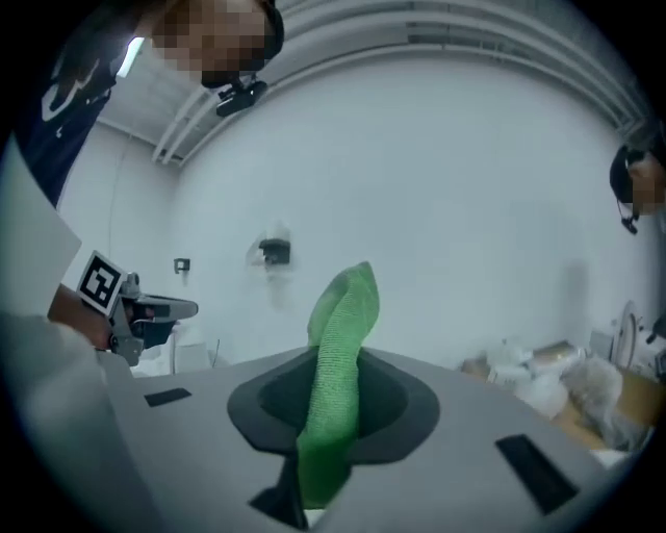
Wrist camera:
<question>How far is pixel (221,306) away from the cloth seen at (344,332)?</question>
<answer>1188 mm</answer>
<question>Determine the distance from pixel (242,309) to pixel (232,337).</question>
<answer>246 mm</answer>
<question>What depth would a depth sensor at the camera report for the cloth seen at (344,332)?</question>
<answer>96 mm</answer>
<question>What's the range from the camera to pixel (471,176)?</question>
<answer>455 mm</answer>
<question>Please compute the straight-line distance between pixel (331,177) and pixel (451,322).</question>
<answer>784 mm</answer>
<question>How far back from the lens is pixel (242,309)?</question>
<answer>845 mm</answer>
<question>What depth does the camera see pixel (213,191) at?</question>
<answer>1138 mm</answer>
<question>Pixel (232,337) is further than pixel (331,177) by how much?</question>
<answer>189 mm</answer>
